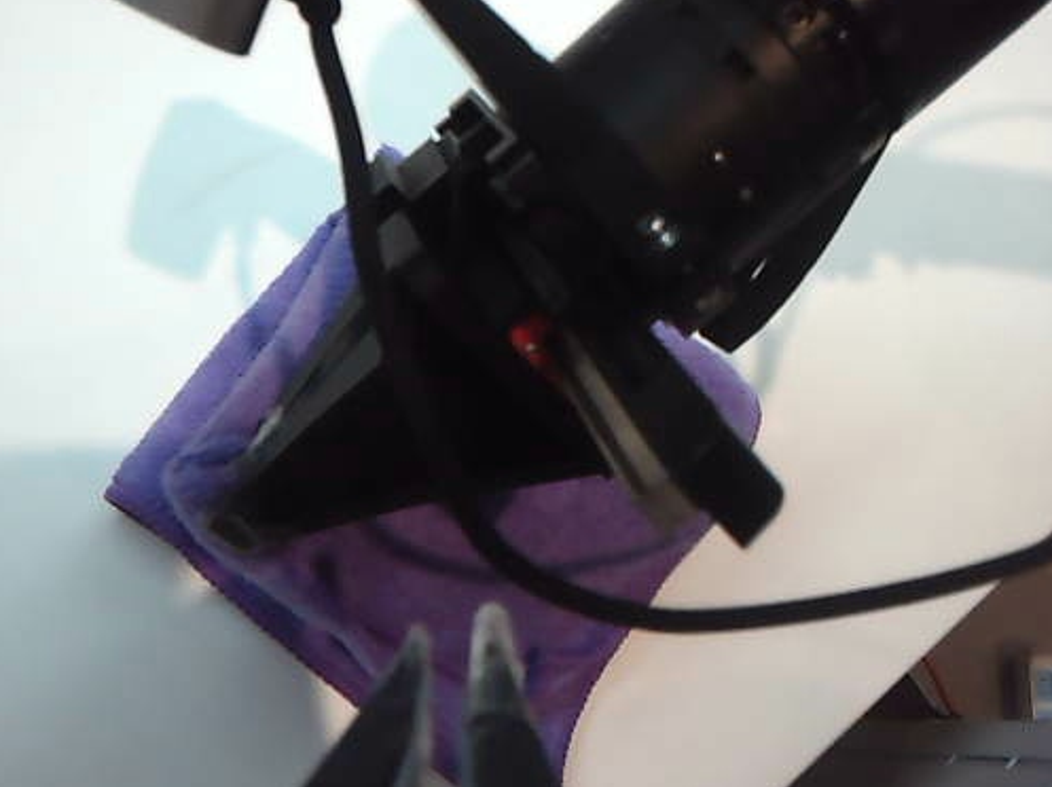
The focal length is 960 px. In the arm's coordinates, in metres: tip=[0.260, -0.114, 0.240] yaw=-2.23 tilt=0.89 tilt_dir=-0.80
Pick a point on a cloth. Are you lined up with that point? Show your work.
Cloth: pixel (339, 593)
Where the gripper would land if it went straight down: (389, 673)
Offset right in the image ~ -0.016 m
Offset up in the image ~ 0.021 m
Image right, in the arm's axes = (cos(yaw), sin(yaw)) = (cos(-2.23), sin(-2.23)) = (-0.612, -0.790)
Image up, in the arm's axes = (-sin(yaw), cos(yaw)) = (0.790, -0.612)
Move = offset right * image right + offset up * image up = -0.016 * (-0.612, -0.790) + 0.021 * (0.790, -0.612) = (0.026, 0.000) m
Goal = tip + move = (0.260, -0.114) + (0.026, 0.000) = (0.286, -0.114) m
Length of the move = sqrt(0.026**2 + 0.000**2) = 0.026 m
Lined up (within 0.02 m)? 0.026 >= 0.02, so no
